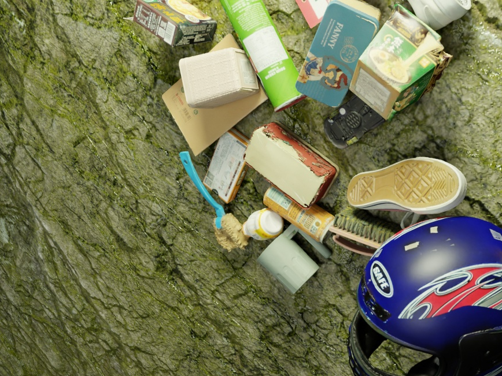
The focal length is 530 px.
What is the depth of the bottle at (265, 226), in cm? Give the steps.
Opposite edges: (242, 225), (283, 225)
Physical size ≈ 8.4 cm
Size in the image = 283 − 242 = 41 px
Depth = focal length × physical size ÷ size in the image = 530 × 8.4 ÷ 41 = 108.6 cm
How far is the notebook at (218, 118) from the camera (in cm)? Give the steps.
Opposite edges: (164, 104), (239, 45)
Physical size ≈ 18.5 cm
Size in the image = √((239 − 164)² + (104 − 45)²) = 95 px
Depth = focal length × physical size ÷ size in the image = 530 × 18.5 ÷ 95 = 103.2 cm
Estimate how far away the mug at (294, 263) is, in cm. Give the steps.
Opposite edges: (311, 237), (274, 277)
Physical size ≈ 11.1 cm
Size in the image = √((311 − 274)² + (277 − 237)²) = 54 px
Depth = focal length × physical size ÷ size in the image = 530 × 11.1 ÷ 54 = 108.9 cm
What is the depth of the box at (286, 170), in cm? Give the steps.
Opposite edges: (251, 135), (327, 191)
Physical size ≈ 17.6 cm
Size in the image = √((327 − 251)² + (191 − 135)²) = 94 px
Depth = focal length × physical size ÷ size in the image = 530 × 17.6 ÷ 94 = 99.2 cm
